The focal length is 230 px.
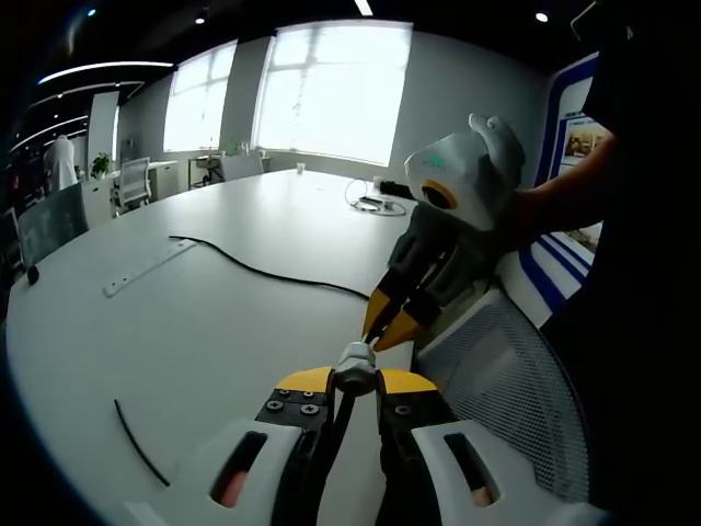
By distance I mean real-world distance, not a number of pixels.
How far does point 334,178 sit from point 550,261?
73.67 inches

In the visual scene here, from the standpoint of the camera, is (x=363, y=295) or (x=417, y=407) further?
(x=363, y=295)

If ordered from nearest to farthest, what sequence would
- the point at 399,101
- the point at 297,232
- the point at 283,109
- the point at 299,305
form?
the point at 299,305 < the point at 297,232 < the point at 399,101 < the point at 283,109

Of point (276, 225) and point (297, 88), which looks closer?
point (276, 225)

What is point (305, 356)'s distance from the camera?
30.6cm

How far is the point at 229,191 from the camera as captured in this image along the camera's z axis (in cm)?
103.6

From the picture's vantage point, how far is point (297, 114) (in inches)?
89.59

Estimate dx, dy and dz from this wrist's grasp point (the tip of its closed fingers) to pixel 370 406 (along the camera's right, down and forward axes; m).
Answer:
(0.017, 0.117, 0.138)

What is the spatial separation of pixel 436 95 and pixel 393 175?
1.009 meters

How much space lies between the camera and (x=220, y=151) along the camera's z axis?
264.4 centimetres

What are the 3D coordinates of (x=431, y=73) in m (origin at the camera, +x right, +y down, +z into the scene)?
(0.780, -1.961, 1.666)

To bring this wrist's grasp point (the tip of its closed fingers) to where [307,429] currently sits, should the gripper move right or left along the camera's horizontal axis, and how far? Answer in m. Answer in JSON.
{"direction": "left", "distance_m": 0.019}

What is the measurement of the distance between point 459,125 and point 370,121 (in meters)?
0.933

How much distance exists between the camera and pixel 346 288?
0.467 meters

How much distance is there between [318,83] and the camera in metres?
2.051

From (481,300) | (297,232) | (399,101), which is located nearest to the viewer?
(481,300)

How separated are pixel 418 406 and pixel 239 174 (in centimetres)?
173.4

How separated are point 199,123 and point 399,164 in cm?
320.7

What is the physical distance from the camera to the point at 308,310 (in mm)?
393

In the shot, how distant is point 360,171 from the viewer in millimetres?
2358

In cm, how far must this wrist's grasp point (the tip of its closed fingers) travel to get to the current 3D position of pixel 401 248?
12.1

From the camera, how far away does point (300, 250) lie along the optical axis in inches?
23.11

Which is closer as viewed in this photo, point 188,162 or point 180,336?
point 180,336

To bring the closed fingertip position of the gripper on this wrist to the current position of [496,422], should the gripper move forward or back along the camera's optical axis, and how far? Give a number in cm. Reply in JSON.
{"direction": "forward", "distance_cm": 4.6}

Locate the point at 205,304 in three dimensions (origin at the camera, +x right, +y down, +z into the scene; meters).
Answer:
(-0.264, 0.067, 0.347)

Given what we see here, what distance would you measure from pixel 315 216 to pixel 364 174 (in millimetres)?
1729

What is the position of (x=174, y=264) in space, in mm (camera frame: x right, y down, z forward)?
(-415, -4, 419)
